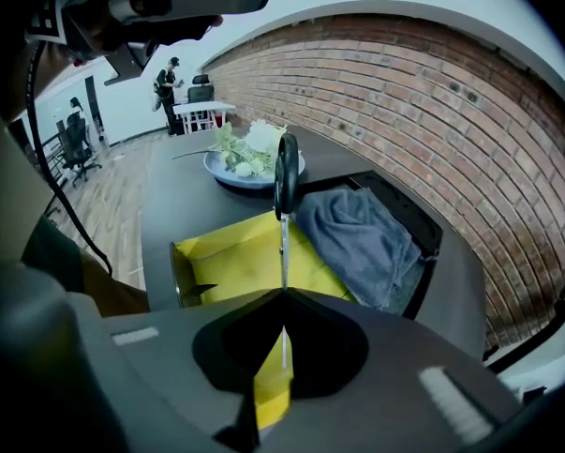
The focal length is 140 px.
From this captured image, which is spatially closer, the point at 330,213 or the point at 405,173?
the point at 330,213

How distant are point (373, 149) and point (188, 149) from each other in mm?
752

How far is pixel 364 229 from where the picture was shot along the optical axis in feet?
0.475

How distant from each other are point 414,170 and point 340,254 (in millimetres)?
606

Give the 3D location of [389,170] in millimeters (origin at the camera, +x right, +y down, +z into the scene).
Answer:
(469, -244, 506)

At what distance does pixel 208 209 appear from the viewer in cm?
24.6

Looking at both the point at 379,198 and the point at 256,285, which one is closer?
the point at 256,285

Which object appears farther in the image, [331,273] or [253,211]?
[253,211]

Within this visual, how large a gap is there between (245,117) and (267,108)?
0.503 meters

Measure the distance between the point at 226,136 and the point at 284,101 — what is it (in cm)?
86.6

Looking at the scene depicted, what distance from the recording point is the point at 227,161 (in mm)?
306

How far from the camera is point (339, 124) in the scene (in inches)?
23.69

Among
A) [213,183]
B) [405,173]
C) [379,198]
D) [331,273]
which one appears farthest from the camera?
[405,173]

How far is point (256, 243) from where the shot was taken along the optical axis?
0.210 metres

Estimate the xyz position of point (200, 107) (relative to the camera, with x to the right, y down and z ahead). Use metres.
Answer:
(-0.950, -1.338, 1.184)

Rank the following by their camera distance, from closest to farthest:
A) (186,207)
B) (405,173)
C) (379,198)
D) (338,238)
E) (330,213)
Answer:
(338,238)
(330,213)
(379,198)
(186,207)
(405,173)

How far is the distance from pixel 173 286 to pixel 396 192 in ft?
1.348

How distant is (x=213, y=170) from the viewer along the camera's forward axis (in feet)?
1.029

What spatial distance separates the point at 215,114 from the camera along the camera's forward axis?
1.600 m

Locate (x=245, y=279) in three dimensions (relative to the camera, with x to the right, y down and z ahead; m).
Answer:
(-0.047, 0.068, 0.174)

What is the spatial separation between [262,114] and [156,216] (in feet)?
4.286

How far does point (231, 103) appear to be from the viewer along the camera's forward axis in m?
1.494

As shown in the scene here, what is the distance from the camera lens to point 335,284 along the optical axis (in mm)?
181
